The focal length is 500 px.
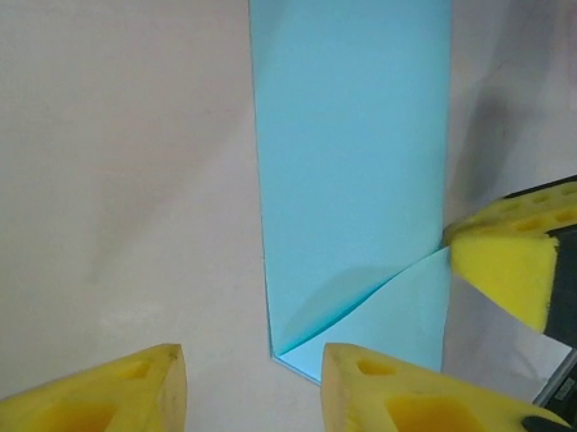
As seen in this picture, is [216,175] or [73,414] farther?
[216,175]

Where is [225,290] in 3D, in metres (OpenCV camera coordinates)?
(-0.015, 0.018, 0.122)

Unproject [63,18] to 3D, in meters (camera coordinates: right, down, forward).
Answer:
(-0.038, -0.034, 0.080)

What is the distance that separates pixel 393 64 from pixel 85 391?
133 mm

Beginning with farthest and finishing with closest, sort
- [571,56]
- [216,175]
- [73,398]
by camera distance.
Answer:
[571,56] > [216,175] > [73,398]

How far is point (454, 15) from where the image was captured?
189 millimetres

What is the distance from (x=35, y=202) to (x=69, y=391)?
3.2 cm

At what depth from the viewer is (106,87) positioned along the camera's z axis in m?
0.089

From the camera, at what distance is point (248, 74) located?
0.115 meters

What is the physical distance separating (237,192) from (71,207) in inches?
1.64

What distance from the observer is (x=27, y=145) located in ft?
0.262

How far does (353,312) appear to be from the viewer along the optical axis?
16.9 cm

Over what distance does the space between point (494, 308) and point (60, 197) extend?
0.253m

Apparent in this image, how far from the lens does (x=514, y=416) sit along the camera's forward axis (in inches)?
2.68

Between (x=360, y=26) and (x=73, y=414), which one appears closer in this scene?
(x=73, y=414)

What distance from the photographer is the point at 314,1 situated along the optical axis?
12.8cm

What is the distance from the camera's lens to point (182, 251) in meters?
0.110

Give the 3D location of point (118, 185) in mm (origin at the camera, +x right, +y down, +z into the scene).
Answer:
(-33, -6, 95)

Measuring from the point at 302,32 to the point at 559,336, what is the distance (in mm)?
137

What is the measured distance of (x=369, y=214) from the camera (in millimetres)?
167

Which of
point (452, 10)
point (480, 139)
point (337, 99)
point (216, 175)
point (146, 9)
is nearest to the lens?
point (146, 9)

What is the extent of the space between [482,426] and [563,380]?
1.497 ft

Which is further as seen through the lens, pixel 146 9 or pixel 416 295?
pixel 416 295
